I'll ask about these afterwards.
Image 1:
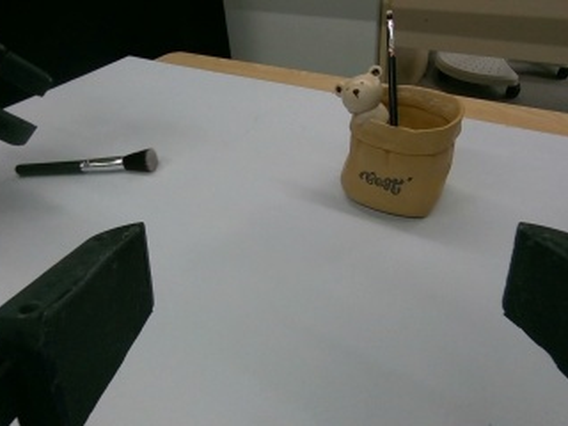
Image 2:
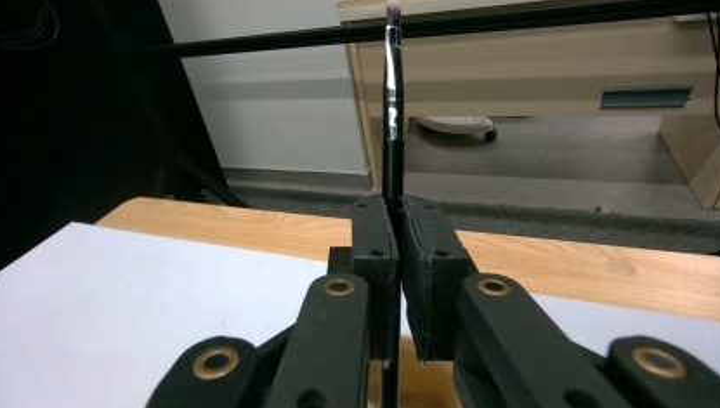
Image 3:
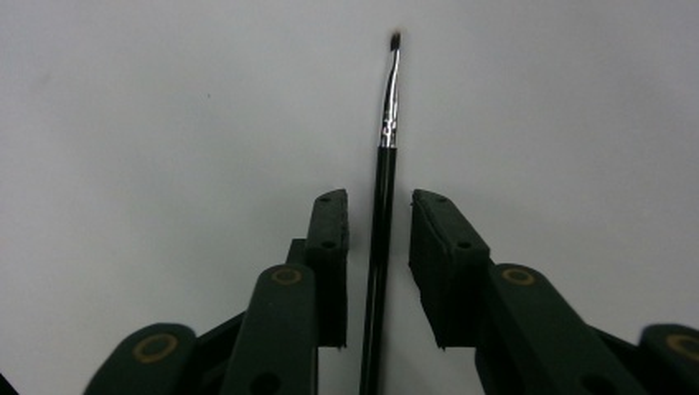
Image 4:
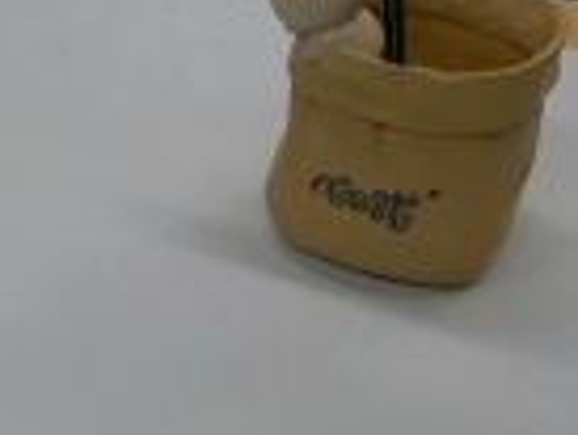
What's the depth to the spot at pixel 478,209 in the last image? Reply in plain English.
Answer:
Depth: 11.1 inches.
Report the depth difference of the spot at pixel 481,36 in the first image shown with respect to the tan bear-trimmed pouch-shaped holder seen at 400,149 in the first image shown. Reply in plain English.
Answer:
40.3 inches more distance.
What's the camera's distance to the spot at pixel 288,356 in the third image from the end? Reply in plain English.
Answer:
Approximately 2.1 inches.
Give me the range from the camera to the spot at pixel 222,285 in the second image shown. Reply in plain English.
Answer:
It's about 15.4 inches away.
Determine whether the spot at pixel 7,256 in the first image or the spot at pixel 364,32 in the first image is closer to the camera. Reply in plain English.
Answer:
That's the spot at pixel 7,256 in the first image.
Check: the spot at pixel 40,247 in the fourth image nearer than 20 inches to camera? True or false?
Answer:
true
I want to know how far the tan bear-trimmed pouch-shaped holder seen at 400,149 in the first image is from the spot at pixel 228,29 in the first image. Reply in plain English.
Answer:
The distance is about 68.5 inches.
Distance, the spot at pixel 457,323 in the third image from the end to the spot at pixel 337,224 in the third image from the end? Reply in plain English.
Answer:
Best guess: 15.9 inches.
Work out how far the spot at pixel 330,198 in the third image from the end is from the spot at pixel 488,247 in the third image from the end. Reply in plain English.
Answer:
I'd say 49.8 inches.
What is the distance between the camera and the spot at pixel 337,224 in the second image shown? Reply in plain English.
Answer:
About 18.8 inches from the camera.
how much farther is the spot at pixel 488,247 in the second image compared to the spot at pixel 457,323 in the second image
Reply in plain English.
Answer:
By about 12.8 inches.
